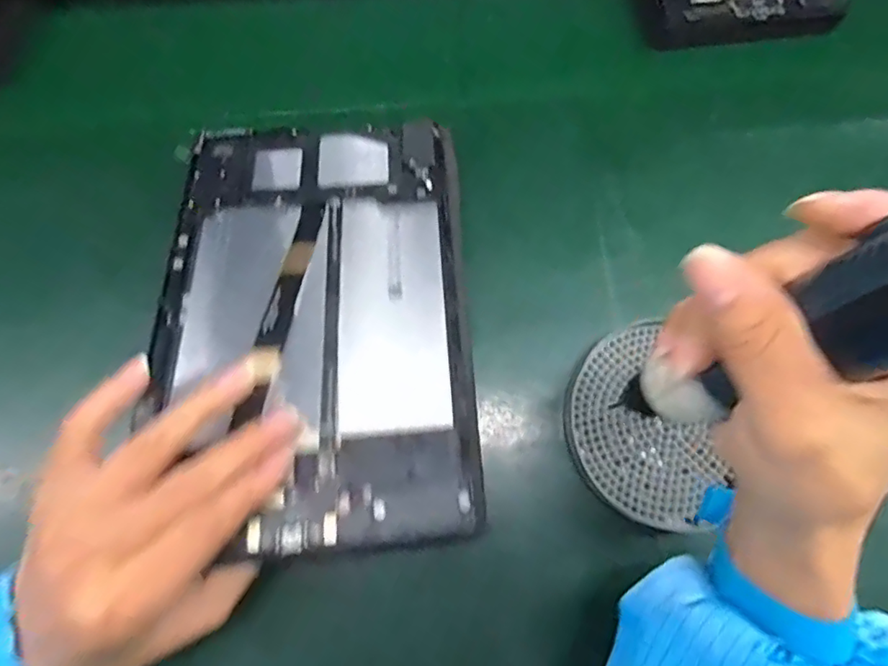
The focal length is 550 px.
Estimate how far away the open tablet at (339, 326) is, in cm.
28.5
